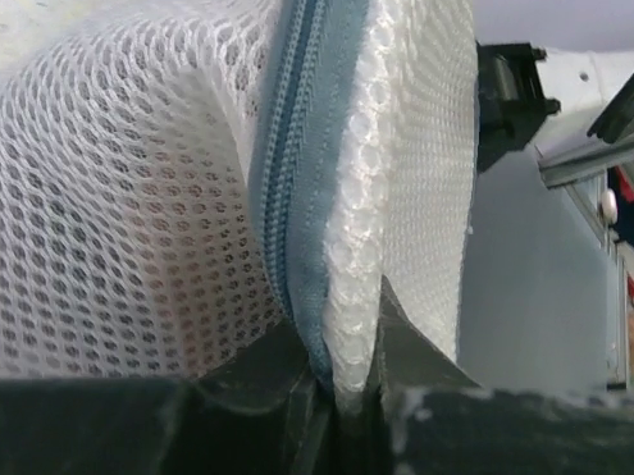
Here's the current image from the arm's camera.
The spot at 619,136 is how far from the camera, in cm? About 15.4 cm.
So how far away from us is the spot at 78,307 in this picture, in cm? That's 13.3 cm.
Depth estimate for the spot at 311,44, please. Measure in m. Roughly 0.078 m from the viewpoint.
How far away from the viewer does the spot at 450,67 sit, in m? That's 0.166 m.
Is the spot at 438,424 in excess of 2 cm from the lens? yes
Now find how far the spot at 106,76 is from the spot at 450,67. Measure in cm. Around 10.1 cm.
